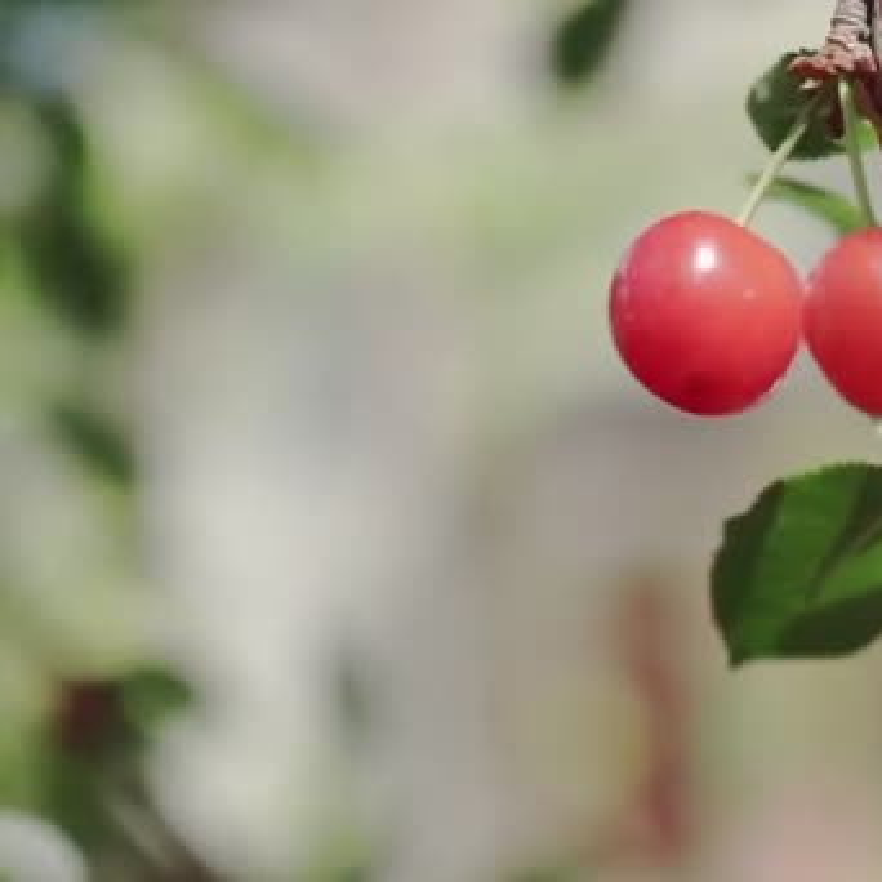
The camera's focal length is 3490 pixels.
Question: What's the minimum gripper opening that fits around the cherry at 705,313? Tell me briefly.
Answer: About 18 millimetres, judging by the image.

